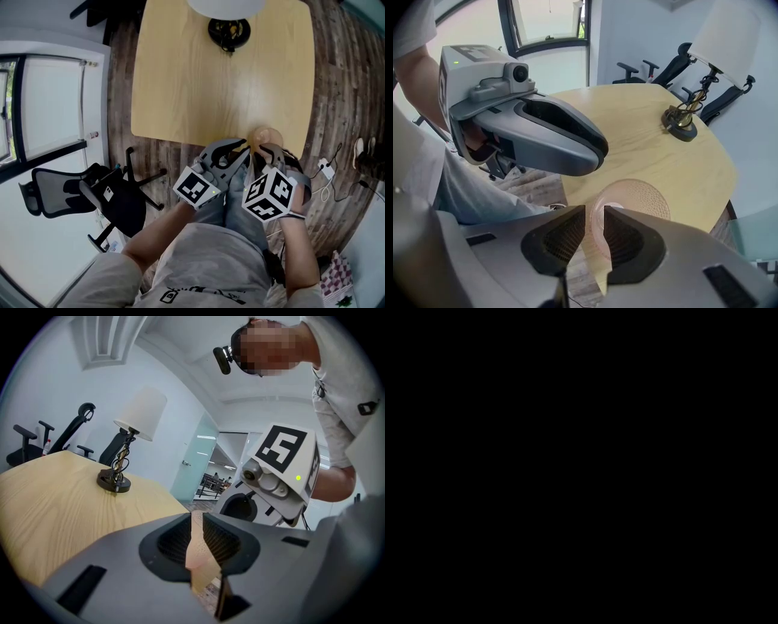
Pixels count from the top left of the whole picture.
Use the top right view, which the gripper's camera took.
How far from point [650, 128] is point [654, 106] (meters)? Approximately 0.137 m
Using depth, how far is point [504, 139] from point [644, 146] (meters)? Approximately 0.259 m
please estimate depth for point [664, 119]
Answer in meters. Approximately 0.272 m
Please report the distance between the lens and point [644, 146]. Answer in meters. Approximately 0.226 m
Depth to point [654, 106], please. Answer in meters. Approximately 0.318 m
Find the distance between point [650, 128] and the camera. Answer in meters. Approximately 0.258 m
